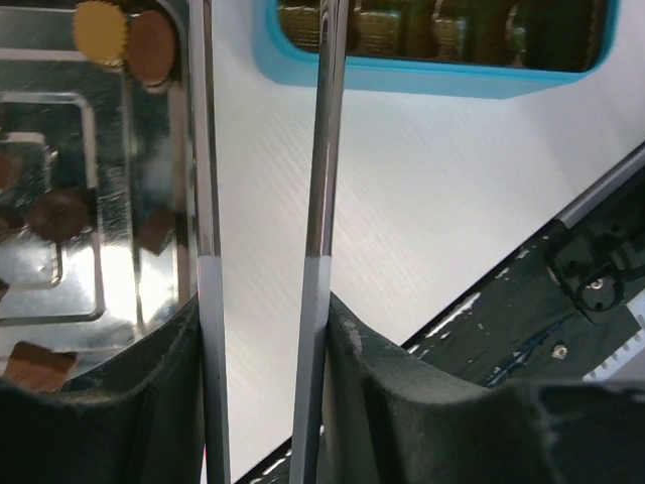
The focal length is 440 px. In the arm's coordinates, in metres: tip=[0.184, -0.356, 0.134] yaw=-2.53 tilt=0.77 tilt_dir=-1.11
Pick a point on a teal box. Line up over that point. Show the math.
Teal box: pixel (286, 63)
Going straight down, the gripper lands at: (237, 250)
Gap right in the image ≈ 0.022 m
Gap up in the image ≈ 0.099 m
Image right, in the arm's axes = (cos(yaw), sin(yaw)) = (cos(-2.53), sin(-2.53)) = (-0.819, -0.574)
Image up, in the arm's axes = (-sin(yaw), cos(yaw)) = (0.574, -0.819)
Move = gap right · image right + gap up · image up = 0.022 · (-0.819, -0.574) + 0.099 · (0.574, -0.819) = (0.039, -0.094) m
New position = tip + move = (0.184, -0.356) + (0.039, -0.094) = (0.223, -0.450) m
Length of the move = √(0.039² + (-0.094)²) = 0.102 m
Lined up before the move (within 0.02 m)? 0.102 ≥ 0.02, so no
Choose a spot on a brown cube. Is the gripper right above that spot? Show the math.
Brown cube: pixel (39, 367)
Going straight down, the gripper lands at: (237, 250)
Gap right in the image ≈ -0.116 m
Gap up in the image ≈ -0.063 m
Image right, in the arm's axes = (cos(yaw), sin(yaw)) = (cos(-2.53), sin(-2.53)) = (-0.819, -0.574)
Image up, in the arm's axes = (-sin(yaw), cos(yaw)) = (0.574, -0.819)
Move = gap right · image right + gap up · image up = -0.116 · (-0.819, -0.574) + (-0.063) · (0.574, -0.819) = (0.059, 0.118) m
New position = tip + move = (0.184, -0.356) + (0.059, 0.118) = (0.243, -0.238) m
Length of the move = √(0.059² + 0.118²) = 0.132 m
Lined up (within 0.02 m)? 0.132 ≥ 0.02, so no
